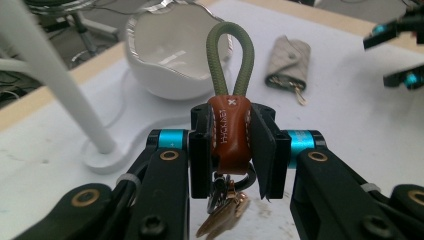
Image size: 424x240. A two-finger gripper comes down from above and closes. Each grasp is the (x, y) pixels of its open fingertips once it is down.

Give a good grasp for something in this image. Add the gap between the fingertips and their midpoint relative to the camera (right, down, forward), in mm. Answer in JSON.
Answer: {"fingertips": [[262, 62], [313, 71]], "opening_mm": 82, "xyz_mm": [124, -88, 355]}

